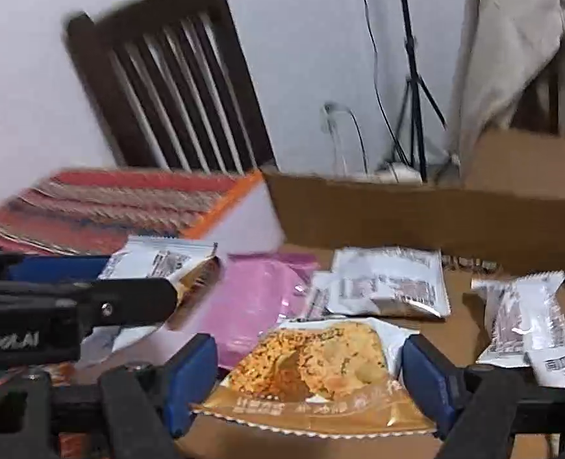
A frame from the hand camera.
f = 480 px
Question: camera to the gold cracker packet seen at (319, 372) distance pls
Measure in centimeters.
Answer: 12.2 cm from the camera.

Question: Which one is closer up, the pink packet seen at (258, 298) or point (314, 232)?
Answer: The pink packet seen at (258, 298), it seems.

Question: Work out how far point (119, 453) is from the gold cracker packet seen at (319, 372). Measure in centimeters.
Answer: approx 6.8 cm

